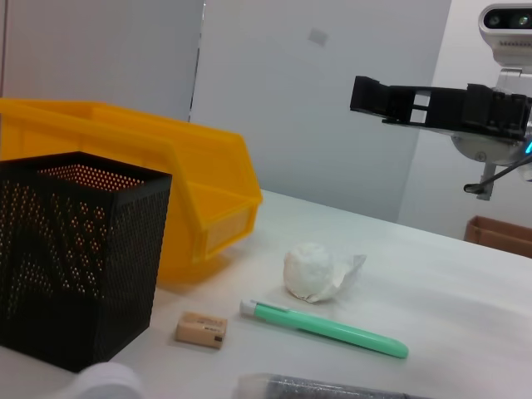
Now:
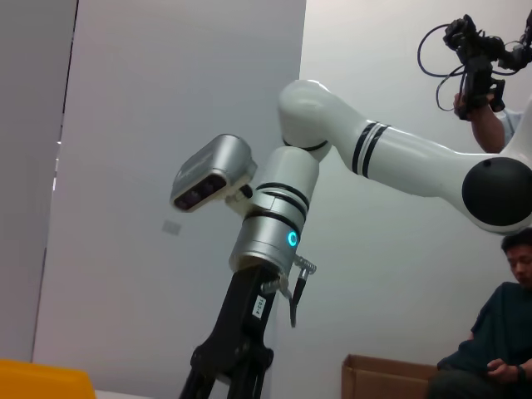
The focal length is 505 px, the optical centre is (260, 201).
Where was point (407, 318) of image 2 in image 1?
out of view
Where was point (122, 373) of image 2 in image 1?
[261, 173]
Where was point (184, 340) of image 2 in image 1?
[320, 151]
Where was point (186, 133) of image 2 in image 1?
out of view
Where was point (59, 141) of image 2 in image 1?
out of view
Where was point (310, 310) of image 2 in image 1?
[442, 166]
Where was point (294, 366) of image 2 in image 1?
[416, 218]
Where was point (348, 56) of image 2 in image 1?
out of view
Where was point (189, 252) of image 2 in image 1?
[333, 64]
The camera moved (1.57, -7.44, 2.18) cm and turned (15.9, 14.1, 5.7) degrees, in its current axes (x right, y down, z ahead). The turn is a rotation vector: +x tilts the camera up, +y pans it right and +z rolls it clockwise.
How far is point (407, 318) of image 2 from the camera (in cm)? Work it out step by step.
Match in image 1: out of view, so can't triangulate
Estimated depth: about 279.6 cm
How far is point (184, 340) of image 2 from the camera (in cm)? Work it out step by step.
Match in image 1: (320, 151)
Lens distortion: small
With the camera's turn undone = (320, 151) rotated by (-15.9, -14.1, -5.7) degrees = (196, 293)
Parallax in y = 293 - 340 = -47 px
Pixels from centre = 293 - 201 = 92 px
Depth = (focal length * move down - pixels from centre * move ahead) / parallax = (505 * (-7.44) - 92 * 2.18) / (-47) = (-3757.2 - 200.56) / (-47) = -3957.76 / (-47) = 84.2 cm
